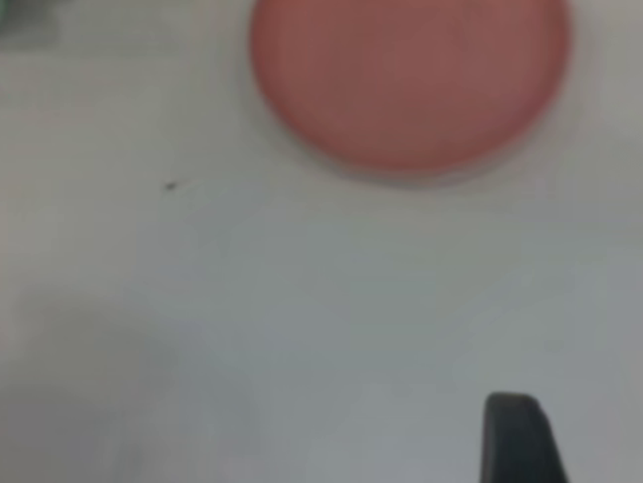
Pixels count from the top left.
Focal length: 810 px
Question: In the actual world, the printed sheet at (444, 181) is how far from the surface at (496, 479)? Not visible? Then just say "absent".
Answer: absent

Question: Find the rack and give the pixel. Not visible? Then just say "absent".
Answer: absent

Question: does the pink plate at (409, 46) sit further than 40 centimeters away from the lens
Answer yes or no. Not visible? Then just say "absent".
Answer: Yes

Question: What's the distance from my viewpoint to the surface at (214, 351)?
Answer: About 46.5 centimeters

